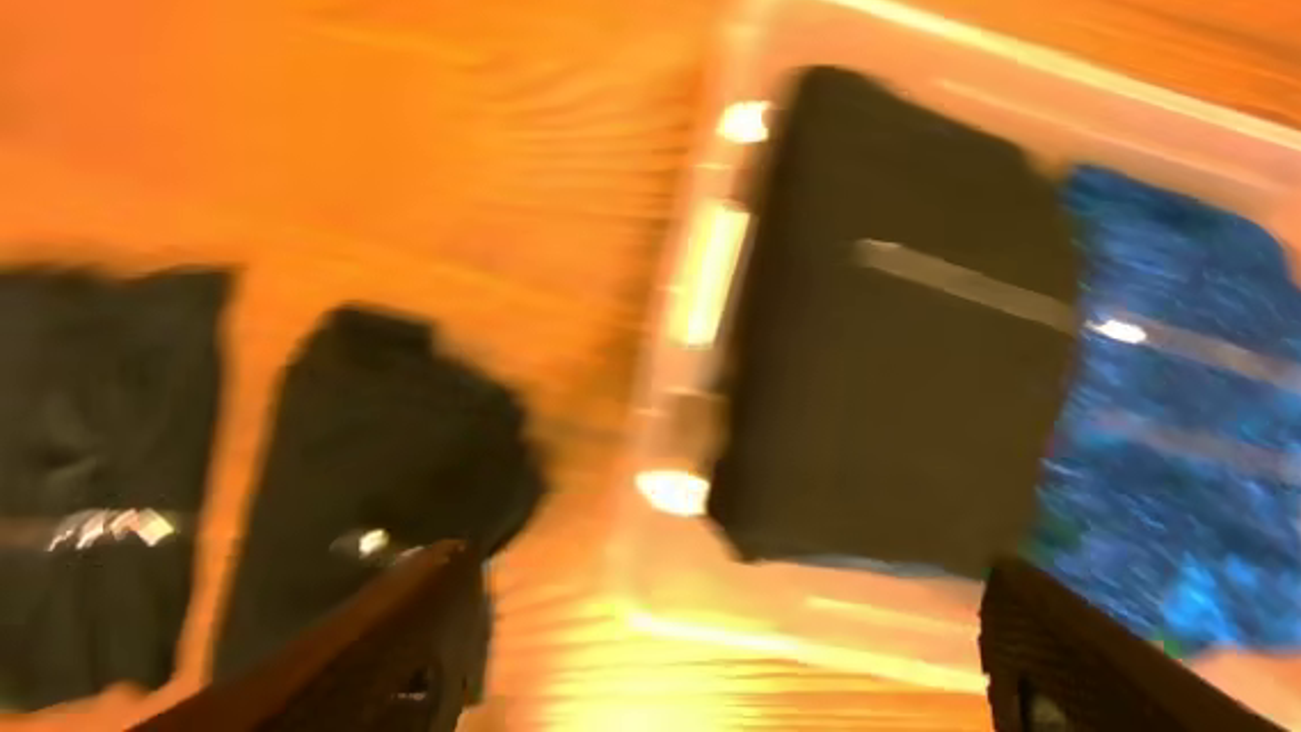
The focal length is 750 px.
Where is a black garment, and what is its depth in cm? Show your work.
Position in the image: (899, 341)
Edge pixels: (867, 557), (938, 115)
Size in pixels = sqrt((938 - 867)^2 + (557 - 115)^2) = 448 px
Actual size ≈ 21.0 cm
Distance from the camera = focal length * actual size / size in pixels = 750 * 21.0 / 448 = 35.2 cm
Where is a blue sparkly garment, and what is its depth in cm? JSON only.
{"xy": [1185, 449], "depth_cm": 34.9}
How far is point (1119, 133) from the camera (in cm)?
35.2
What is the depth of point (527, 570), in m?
0.423
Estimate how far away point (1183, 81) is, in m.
0.470
